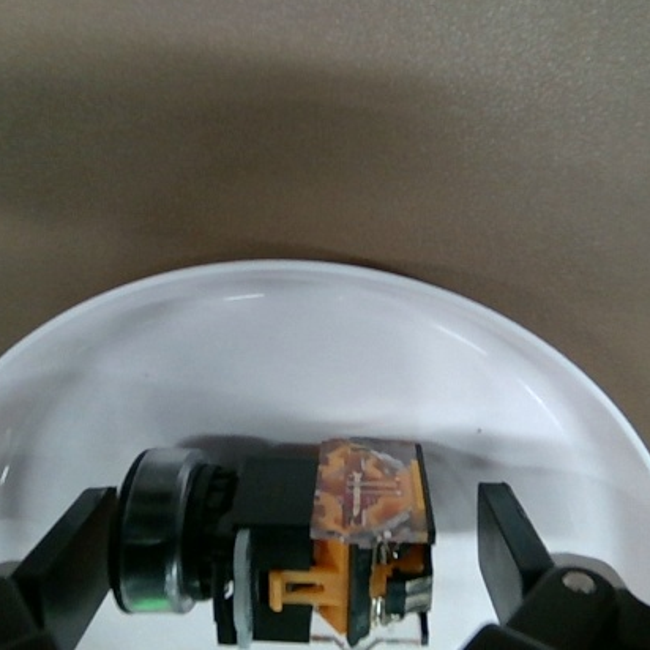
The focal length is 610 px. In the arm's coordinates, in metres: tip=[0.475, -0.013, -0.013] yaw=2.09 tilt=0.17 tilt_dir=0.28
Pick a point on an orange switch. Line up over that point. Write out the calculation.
Orange switch: at (335, 526)
Going straight down, the gripper lands at: (297, 496)
Error right in the picture ≈ 0.012 m
Error up in the picture ≈ 0.023 m (as if seen from straight overhead; perspective puts the point's pixel below the landing spot)
Picture right, in the arm's axes = (cos(yaw), sin(yaw)) = (cos(2.09), sin(2.09)) = (-0.496, 0.868)
Picture up, in the arm's axes = (-sin(yaw), cos(yaw)) = (-0.868, -0.496)
Move = error right × picture right + error up × picture up = 0.012 × (-0.496, 0.868) + 0.023 × (-0.868, -0.496) = (-0.026, -0.001) m
Goal = tip + move = (0.475, -0.013) + (-0.026, -0.001) = (0.449, -0.014) m
Length of the move = √((-0.026)² + (-0.001)²) = 0.026 m
Lined up before the move (within 0.02 m)? 0.026 ≥ 0.02, so no
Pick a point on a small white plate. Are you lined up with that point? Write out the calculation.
Small white plate: at (303, 351)
Going straight down, the gripper lands at: (297, 496)
Error right in the picture ≈ 0.004 m
Error up in the picture ≈ 0.047 m
Picture right, in the arm's axes = (cos(yaw), sin(yaw)) = (cos(2.09), sin(2.09)) = (-0.496, 0.868)
Picture up, in the arm's axes = (-sin(yaw), cos(yaw)) = (-0.868, -0.496)
Move = error right × picture right + error up × picture up = 0.004 × (-0.496, 0.868) + 0.047 × (-0.868, -0.496) = (-0.043, -0.020) m
Goal = tip + move = (0.475, -0.013) + (-0.043, -0.020) = (0.432, -0.033) m
Length of the move = √((-0.043)² + (-0.020)²) = 0.047 m
Lined up (within 0.02 m)? 0.047 ≥ 0.02, so no
